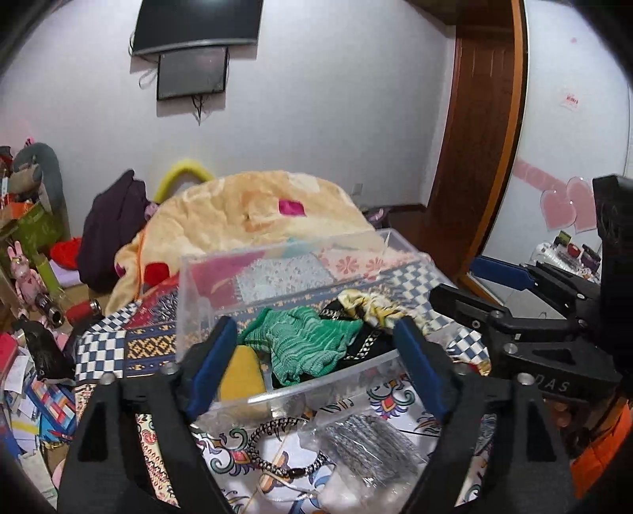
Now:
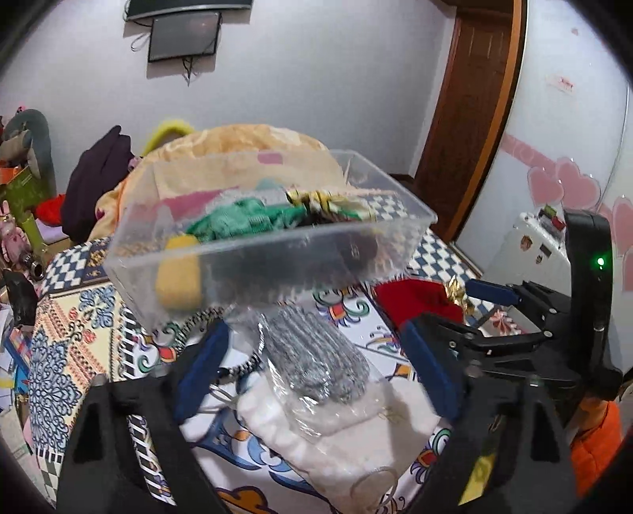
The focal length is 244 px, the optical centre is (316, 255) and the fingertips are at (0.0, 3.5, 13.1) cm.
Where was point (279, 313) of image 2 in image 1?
[348, 425]
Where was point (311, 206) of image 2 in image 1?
[367, 320]
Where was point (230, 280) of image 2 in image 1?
[298, 401]
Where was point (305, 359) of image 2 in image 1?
[375, 463]
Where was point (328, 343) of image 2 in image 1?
[390, 445]
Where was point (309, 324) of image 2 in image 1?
[374, 431]
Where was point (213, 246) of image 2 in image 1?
[290, 389]
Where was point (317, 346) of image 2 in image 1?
[383, 451]
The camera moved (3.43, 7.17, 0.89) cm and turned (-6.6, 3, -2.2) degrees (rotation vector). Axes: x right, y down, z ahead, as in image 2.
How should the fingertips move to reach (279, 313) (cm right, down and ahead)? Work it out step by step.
In image 1: (348, 425)
Lens distortion: too large to triangulate
Depth ≈ 15.1 cm
Right of the camera ≈ -2.4 cm
Down from the camera ≈ 3.7 cm
From the fingertips = (right, down, depth) − fingertips = (-2.4, 3.7, 15.1) − (0.0, 3.5, 13.1) = (-2.4, 0.2, 2.0) cm
Between the fingers? no
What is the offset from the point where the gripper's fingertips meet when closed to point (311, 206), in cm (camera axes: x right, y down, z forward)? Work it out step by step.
In image 1: (367, 320)
Lens distortion: small
With the camera's turn undone = (367, 320) rotated by (6.6, -3, 2.2) degrees = (351, 292)
Parallax in y = 292 − 206 = 86 px
Pixels from centre = 292 − 255 = 37 px
Depth = (focal length × move down − pixels from centre × move ahead) / parallax = (244 × 7.17 − 37 × 0.89) / 86 = (1749.48 − 32.93) / 86 = 1716.55 / 86 = 20.0 cm
Right of the camera = (x − centre x) × depth / focal length = (311 − 316) × 20.0 / 244 = -0.4 cm
Down from the camera = (y − centre y) × depth / focal length = (206 − 255) × 20.0 / 244 = -4.0 cm
From the fingertips = (right, down, depth) − fingertips = (-0.4, -4.0, 20.0) − (0.0, 3.5, 13.1) = (-0.4, -7.5, 6.9) cm
Between the fingers? no
